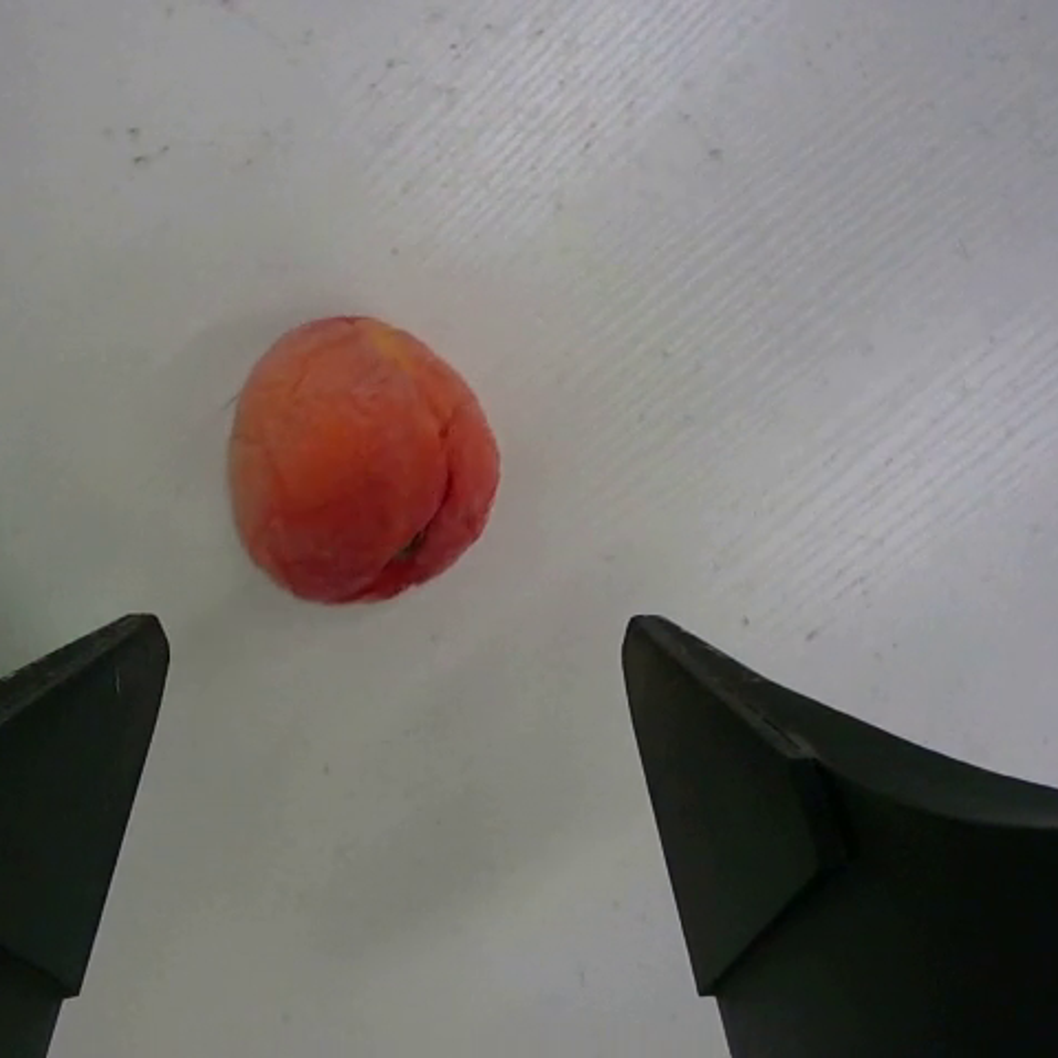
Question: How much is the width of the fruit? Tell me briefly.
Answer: About 6.2 cm across.

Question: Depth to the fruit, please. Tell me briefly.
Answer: Maybe 17.8 cm.

